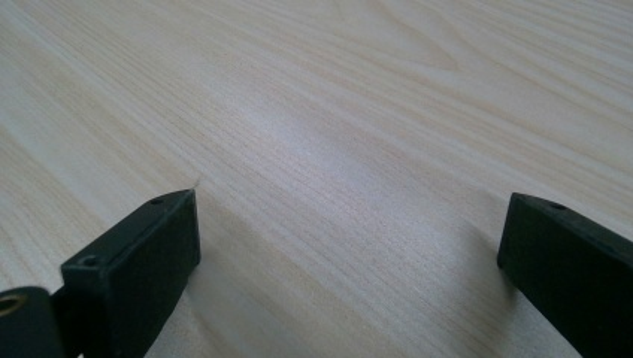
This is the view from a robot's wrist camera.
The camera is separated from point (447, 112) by twelve centimetres.
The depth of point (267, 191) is eleven centimetres.
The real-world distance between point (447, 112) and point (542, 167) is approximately four centimetres.
